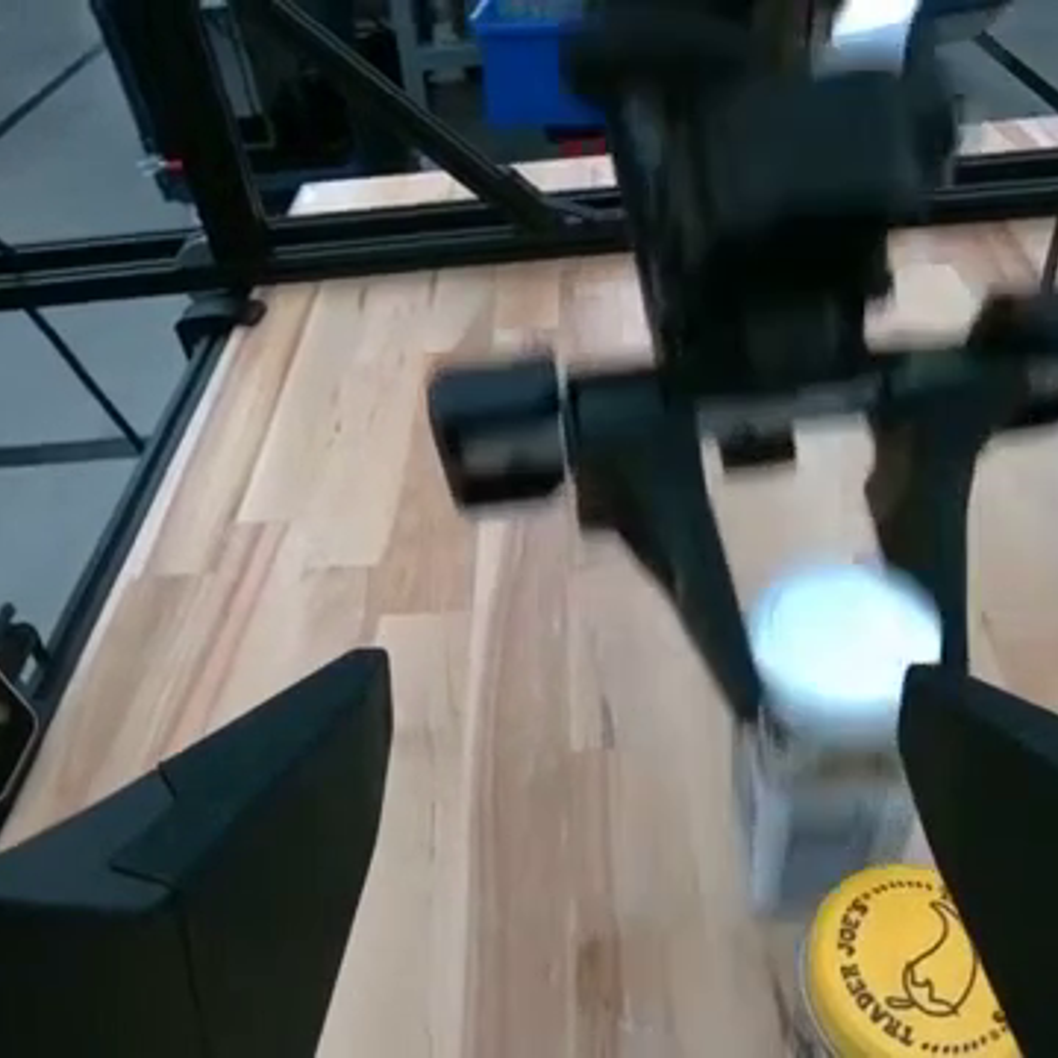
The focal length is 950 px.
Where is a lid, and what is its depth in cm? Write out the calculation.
Position in the image: (841, 621)
Edges: (750, 643), (928, 663)
Apparent size = √((928 − 750)² + (663 − 643)²) = 179 px
Actual size ≈ 4.0 cm
Depth = focal length × actual size / apparent size = 950 × 4.0 / 179 = 21.2 cm
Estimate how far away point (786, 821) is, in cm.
25.6
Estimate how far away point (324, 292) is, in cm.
69.2
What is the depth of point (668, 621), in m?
0.429
